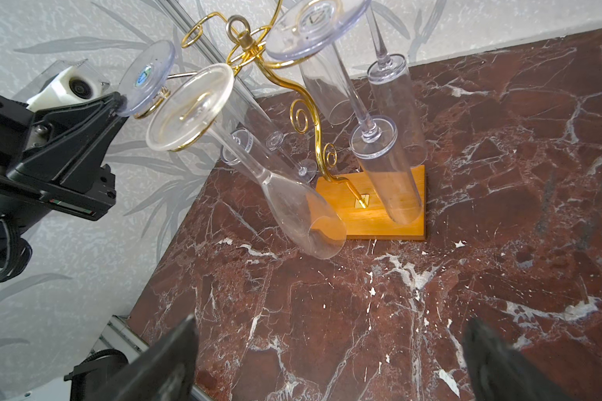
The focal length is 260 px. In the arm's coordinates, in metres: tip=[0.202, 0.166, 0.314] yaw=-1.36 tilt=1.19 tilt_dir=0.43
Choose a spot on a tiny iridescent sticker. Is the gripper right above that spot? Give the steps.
Tiny iridescent sticker: pixel (145, 73)
Where the gripper would land: (450, 378)
Gap right in the image ≈ -0.141 m
Gap up in the image ≈ 0.187 m
Image right, in the arm's axes = (cos(yaw), sin(yaw)) = (cos(-1.36), sin(-1.36)) = (0.209, -0.978)
Image up, in the arm's axes = (-sin(yaw), cos(yaw)) = (0.978, 0.209)
Move = gap right * image right + gap up * image up = -0.141 * (0.209, -0.978) + 0.187 * (0.978, 0.209) = (0.153, 0.177) m
New position = tip + move = (0.202, 0.166) + (0.153, 0.177) = (0.355, 0.343) m
Distance to move = sqrt(0.153^2 + 0.177^2) = 0.234 m
Lined up (within 0.02 m)? 0.234 >= 0.02, so no
